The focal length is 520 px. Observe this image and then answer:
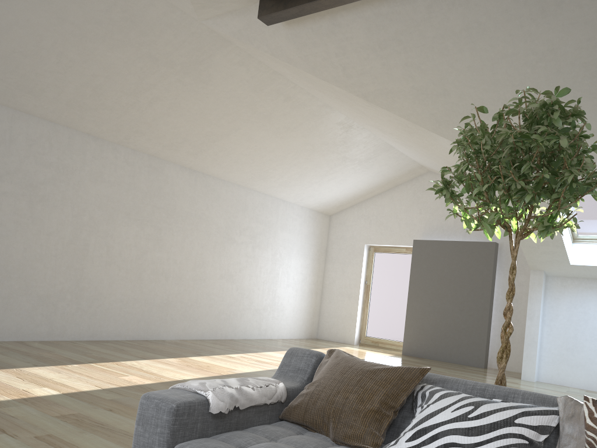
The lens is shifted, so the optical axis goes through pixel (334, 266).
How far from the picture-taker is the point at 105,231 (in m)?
7.23

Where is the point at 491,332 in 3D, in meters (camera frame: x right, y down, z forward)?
(2.84, 1.19, 9.38)

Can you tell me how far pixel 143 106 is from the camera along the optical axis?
21.7 ft

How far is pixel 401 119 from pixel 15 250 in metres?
4.89

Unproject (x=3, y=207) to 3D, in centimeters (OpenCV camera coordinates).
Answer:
(-393, -71, 615)

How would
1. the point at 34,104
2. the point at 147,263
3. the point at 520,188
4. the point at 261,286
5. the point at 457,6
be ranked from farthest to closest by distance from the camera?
the point at 261,286 → the point at 147,263 → the point at 34,104 → the point at 457,6 → the point at 520,188

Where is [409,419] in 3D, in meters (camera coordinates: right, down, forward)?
(0.30, 0.61, 2.06)

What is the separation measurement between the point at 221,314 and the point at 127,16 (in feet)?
16.9

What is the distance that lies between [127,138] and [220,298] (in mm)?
3121

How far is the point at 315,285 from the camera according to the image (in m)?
11.4

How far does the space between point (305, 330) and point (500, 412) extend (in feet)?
31.2

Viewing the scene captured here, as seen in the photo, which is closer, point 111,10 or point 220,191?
point 111,10

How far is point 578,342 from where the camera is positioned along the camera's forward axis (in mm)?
7798

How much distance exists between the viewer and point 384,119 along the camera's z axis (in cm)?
648

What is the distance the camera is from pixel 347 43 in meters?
5.09

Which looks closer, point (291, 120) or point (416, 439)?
point (416, 439)

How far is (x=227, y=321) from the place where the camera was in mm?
9238

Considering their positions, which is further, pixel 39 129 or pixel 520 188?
pixel 39 129

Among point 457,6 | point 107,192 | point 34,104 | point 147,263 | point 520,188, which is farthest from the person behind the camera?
point 147,263

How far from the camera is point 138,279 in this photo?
7699 millimetres

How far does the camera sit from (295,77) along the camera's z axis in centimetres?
630

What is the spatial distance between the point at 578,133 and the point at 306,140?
645 cm

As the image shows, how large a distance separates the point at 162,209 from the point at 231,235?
4.94 feet
